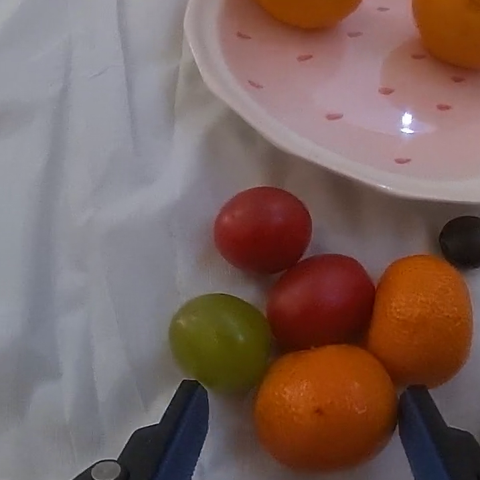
- Which horizontal direction does the white cloth located at (x=33, y=161) take toward the pink plate located at (x=353, y=97) in this image, right or left?
= right
- Toward the pink plate located at (x=353, y=97): must the green tomato located at (x=219, y=336) shift left or right in the frame?
= right
- The orange located at (x=323, y=402) is where the pink plate located at (x=353, y=97) needs to go. Does it have to move closer to the camera or farther from the camera?
= closer
